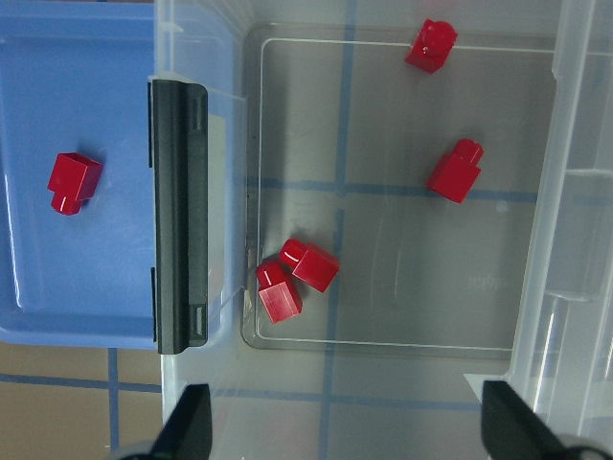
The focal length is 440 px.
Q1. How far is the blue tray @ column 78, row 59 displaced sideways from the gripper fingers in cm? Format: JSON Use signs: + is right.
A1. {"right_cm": -23.6}

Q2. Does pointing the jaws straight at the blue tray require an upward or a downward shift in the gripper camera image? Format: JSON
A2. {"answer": "up"}

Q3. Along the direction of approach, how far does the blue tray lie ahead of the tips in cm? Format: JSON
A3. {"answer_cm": 28.6}

